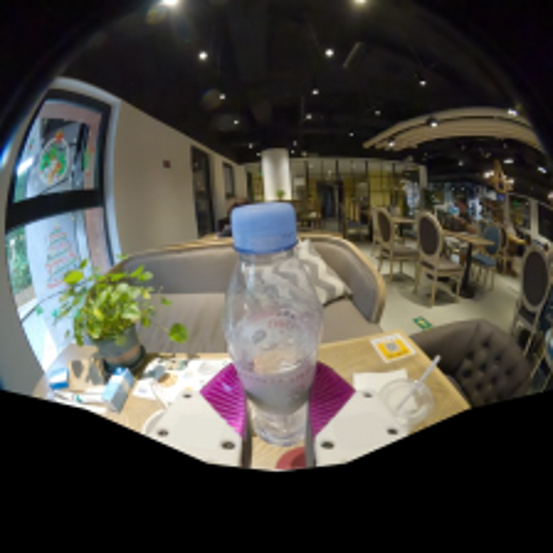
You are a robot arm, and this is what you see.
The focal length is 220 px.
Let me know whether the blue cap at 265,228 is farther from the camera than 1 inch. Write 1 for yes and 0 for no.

1

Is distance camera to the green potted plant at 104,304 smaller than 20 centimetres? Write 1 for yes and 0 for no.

0

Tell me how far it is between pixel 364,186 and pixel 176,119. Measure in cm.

About 531.6 centimetres.

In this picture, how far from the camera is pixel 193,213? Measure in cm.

Its depth is about 323.9 centimetres.

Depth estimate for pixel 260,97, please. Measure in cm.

I'd say 268.6 centimetres.

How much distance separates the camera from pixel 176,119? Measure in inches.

It's 87.4 inches away.

